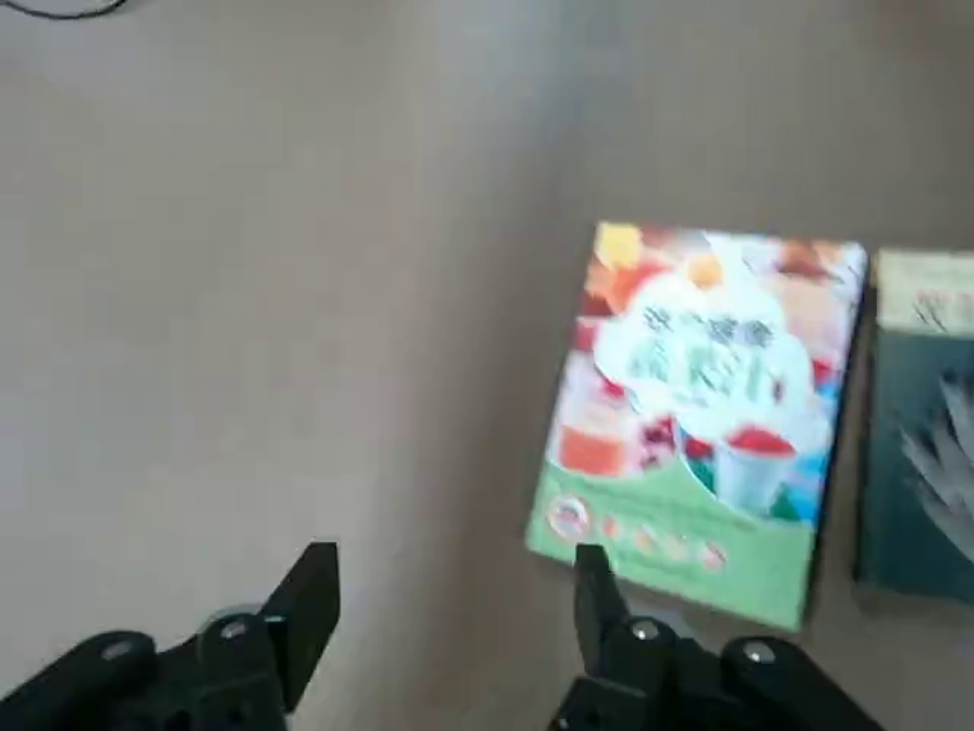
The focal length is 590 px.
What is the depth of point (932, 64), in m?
0.40
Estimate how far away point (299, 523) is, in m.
0.47
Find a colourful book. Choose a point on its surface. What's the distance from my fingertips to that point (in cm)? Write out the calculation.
Where the fingertips would meet: pixel (458, 565), depth: about 15.6 cm
Colourful book: pixel (688, 453), depth: about 38.6 cm
Forward = object depth - fingertip depth = 38.6 - 15.6 = 23.0 cm
Right of the fingertips: about 13.8 cm
Down from the fingertips: about 0.1 cm
Total distance = sqrt(forward^2 + right^2 + down^2) = sqrt(23.0^2 + 13.8^2 + 0.1^2) = 26.8 cm
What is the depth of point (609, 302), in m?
0.42
